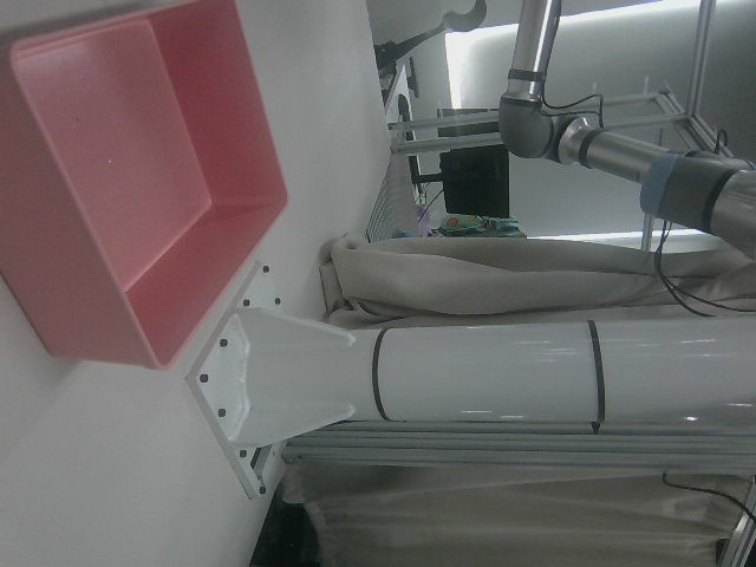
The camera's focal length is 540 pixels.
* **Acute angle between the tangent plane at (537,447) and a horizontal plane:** 90°
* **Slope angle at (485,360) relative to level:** 88°
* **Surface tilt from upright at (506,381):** 2°
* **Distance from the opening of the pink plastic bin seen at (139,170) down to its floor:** 97 mm
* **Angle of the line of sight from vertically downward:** 77°
